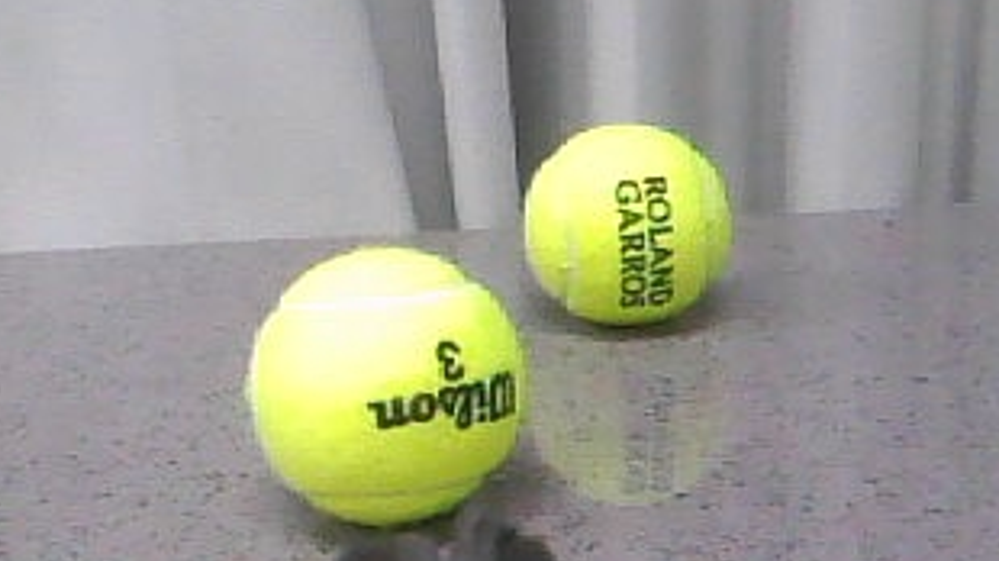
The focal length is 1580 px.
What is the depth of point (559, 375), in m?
0.497
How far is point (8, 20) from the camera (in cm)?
65.3
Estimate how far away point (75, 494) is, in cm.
43.4
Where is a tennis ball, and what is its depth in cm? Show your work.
Pixel: (385, 382)
Opposite edges: (246, 386), (523, 386)
Size in the image = 523 - 246 = 277 px
Physical size ~ 6.8 cm
Distance from the camera = focal length * physical size / size in the image = 1580 * 6.8 / 277 = 38.8 cm
